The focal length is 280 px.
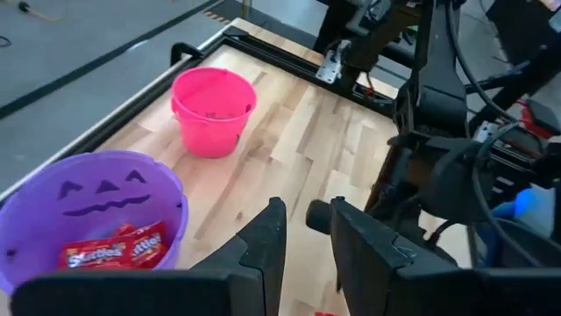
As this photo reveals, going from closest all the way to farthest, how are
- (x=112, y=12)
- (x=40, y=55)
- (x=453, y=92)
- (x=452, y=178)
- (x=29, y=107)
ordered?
(x=452, y=178) < (x=453, y=92) < (x=29, y=107) < (x=40, y=55) < (x=112, y=12)

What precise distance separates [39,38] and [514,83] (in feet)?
8.392

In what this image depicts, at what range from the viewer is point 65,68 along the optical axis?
5.767ft

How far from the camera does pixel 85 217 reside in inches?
14.99

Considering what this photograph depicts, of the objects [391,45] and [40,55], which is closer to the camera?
[391,45]

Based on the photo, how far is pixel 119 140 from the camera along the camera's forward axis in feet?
1.687

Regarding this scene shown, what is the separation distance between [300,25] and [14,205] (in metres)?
3.093

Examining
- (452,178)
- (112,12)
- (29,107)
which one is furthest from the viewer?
(112,12)

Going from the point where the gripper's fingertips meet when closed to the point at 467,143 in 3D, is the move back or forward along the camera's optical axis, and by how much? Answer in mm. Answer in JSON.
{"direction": "forward", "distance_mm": 149}

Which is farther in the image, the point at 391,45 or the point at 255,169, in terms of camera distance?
the point at 391,45

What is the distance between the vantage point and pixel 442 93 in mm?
328

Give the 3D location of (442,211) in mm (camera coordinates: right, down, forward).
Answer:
(146, 46, 258)

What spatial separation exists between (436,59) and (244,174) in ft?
1.180

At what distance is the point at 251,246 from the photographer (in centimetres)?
6.9

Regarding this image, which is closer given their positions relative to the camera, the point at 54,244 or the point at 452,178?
the point at 452,178

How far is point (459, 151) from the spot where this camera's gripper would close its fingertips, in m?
0.212

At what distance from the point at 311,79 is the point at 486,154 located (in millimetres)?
600

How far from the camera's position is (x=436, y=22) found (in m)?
0.365

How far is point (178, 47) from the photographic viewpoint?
701 millimetres

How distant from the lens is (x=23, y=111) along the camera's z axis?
1486 millimetres

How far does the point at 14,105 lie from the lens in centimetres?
149.1

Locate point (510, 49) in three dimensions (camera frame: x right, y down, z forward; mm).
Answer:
(3257, -1587, 4022)

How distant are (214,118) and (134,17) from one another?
2.294 meters

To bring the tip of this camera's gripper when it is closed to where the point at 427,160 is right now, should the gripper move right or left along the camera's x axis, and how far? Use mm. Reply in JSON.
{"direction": "right", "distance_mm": 134}

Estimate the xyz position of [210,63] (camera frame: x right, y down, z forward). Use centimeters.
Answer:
(-18.8, -25.2, 73.8)

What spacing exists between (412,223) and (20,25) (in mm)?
2670

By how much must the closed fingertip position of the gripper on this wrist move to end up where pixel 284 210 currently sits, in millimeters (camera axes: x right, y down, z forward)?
(-10, -2, -9)
